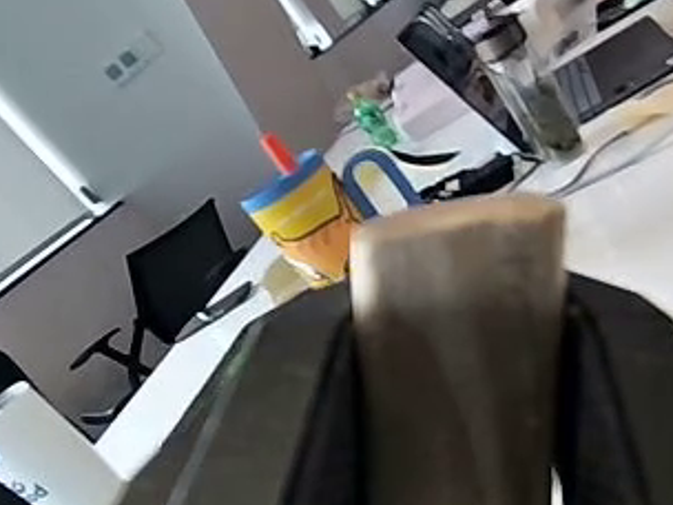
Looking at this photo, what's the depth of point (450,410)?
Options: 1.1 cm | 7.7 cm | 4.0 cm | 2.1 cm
7.7 cm
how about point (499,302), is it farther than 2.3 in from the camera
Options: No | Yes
Yes
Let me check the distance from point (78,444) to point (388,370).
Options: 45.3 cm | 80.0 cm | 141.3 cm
80.0 cm
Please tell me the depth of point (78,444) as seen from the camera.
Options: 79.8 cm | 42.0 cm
79.8 cm
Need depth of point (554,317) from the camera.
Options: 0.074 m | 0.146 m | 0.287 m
0.074 m
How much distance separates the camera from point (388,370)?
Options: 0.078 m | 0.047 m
0.078 m
